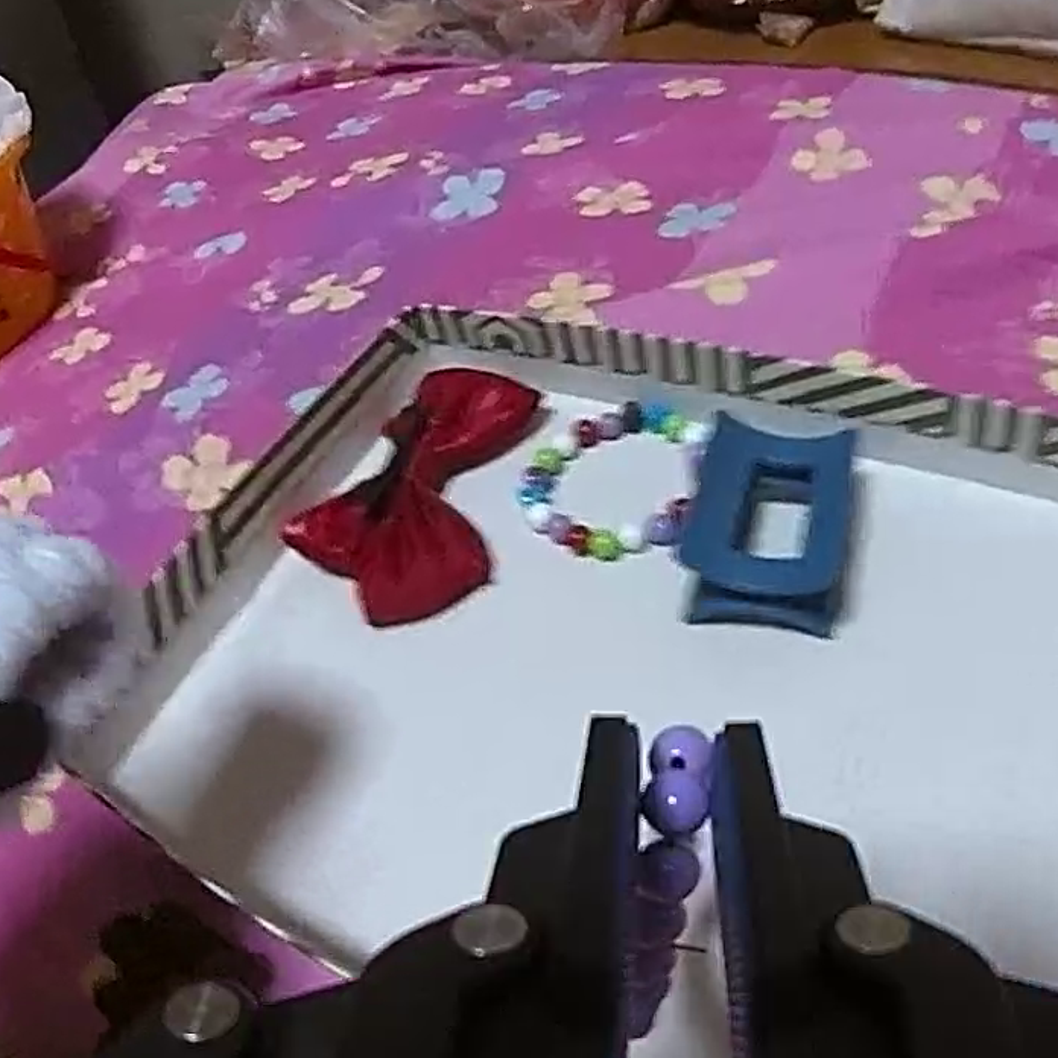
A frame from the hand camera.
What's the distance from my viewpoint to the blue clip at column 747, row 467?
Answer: 285 millimeters
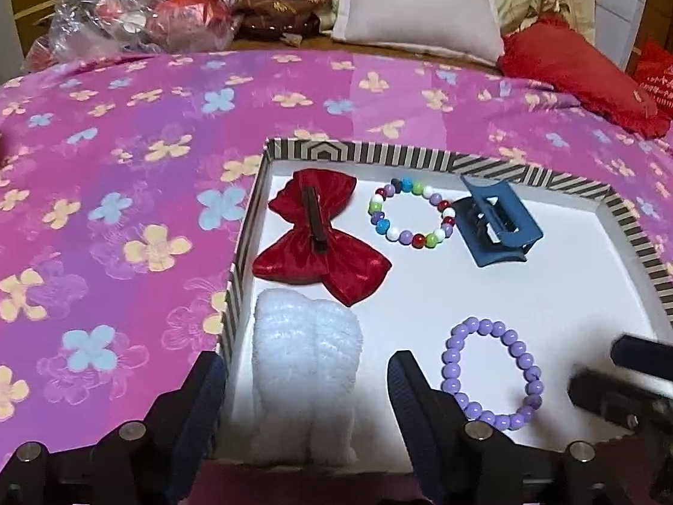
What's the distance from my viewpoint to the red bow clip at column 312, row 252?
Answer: 221 millimeters
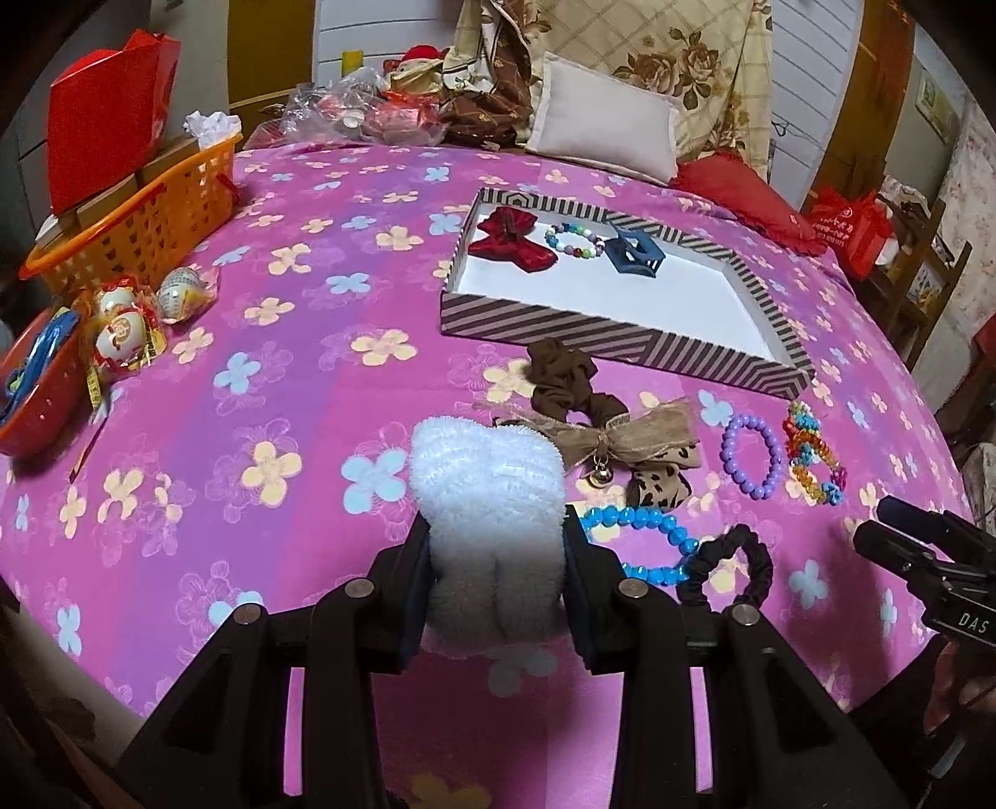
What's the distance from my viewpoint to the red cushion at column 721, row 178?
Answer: 679 millimeters
